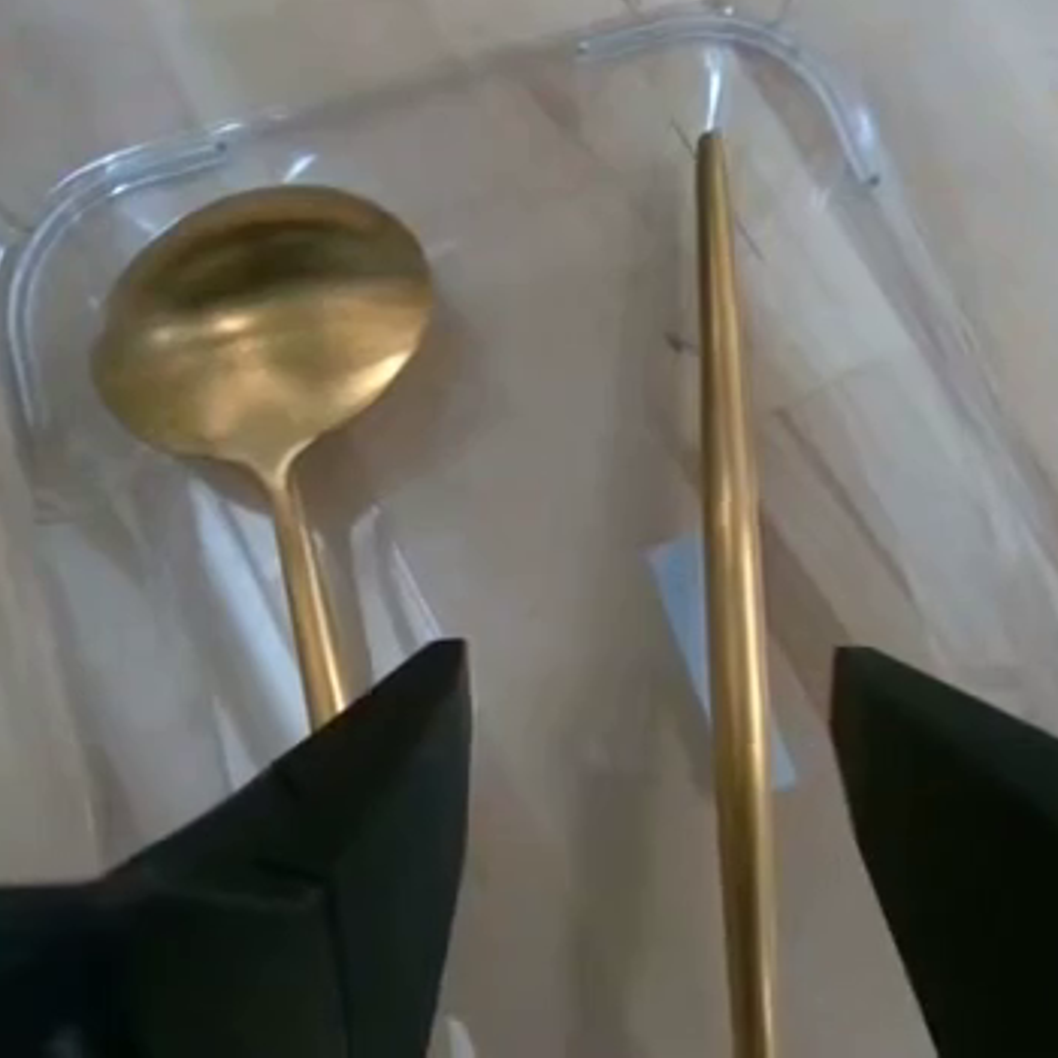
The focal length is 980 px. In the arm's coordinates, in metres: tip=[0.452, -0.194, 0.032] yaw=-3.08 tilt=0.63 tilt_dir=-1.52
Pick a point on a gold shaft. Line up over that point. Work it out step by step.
Gold shaft: pixel (736, 615)
Spot straight below the gripper: (655, 699)
Gap right in the image ≈ 0.011 m
Gap up in the image ≈ 0.012 m
Image right, in the arm's axes = (cos(yaw), sin(yaw)) = (cos(-3.08), sin(-3.08)) = (-0.998, -0.062)
Image up, in the arm's axes = (-sin(yaw), cos(yaw)) = (0.062, -0.998)
Move = gap right * image right + gap up * image up = 0.011 * (-0.998, -0.062) + 0.012 * (0.062, -0.998) = (-0.010, -0.013) m
New position = tip + move = (0.452, -0.194) + (-0.010, -0.013) = (0.442, -0.207) m
Distance to move = sqrt((-0.010)^2 + (-0.013)^2) = 0.016 m
Lined up already (within 0.02 m)? 0.016 < 0.02, so yes
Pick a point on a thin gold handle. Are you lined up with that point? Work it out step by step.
Thin gold handle: pixel (312, 630)
Spot straight below the gripper: (655, 699)
Gap right in the image ≈ -0.050 m
Gap up in the image ≈ 0.009 m
Image right, in the arm's axes = (cos(yaw), sin(yaw)) = (cos(-3.08), sin(-3.08)) = (-0.998, -0.062)
Image up, in the arm's axes = (-sin(yaw), cos(yaw)) = (0.062, -0.998)
Move = gap right * image right + gap up * image up = -0.050 * (-0.998, -0.062) + 0.009 * (0.062, -0.998) = (0.050, -0.006) m
New position = tip + move = (0.452, -0.194) + (0.050, -0.006) = (0.502, -0.200) m
Distance to move = sqrt(0.050^2 + (-0.006)^2) = 0.050 m
Lined up (within 0.02 m)? 0.050 >= 0.02, so no
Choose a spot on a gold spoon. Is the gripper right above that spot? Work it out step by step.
Gold spoon: pixel (267, 321)
Spot straight below the gripper: (655, 699)
Gap right in the image ≈ -0.057 m
Gap up in the image ≈ 0.053 m
Image right, in the arm's axes = (cos(yaw), sin(yaw)) = (cos(-3.08), sin(-3.08)) = (-0.998, -0.062)
Image up, in the arm's axes = (-sin(yaw), cos(yaw)) = (0.062, -0.998)
Move = gap right * image right + gap up * image up = -0.057 * (-0.998, -0.062) + 0.053 * (0.062, -0.998) = (0.060, -0.049) m
New position = tip + move = (0.452, -0.194) + (0.060, -0.049) = (0.512, -0.243) m
Distance to move = sqrt(0.060^2 + (-0.049)^2) = 0.077 m
Lined up (within 0.02 m)? 0.077 >= 0.02, so no
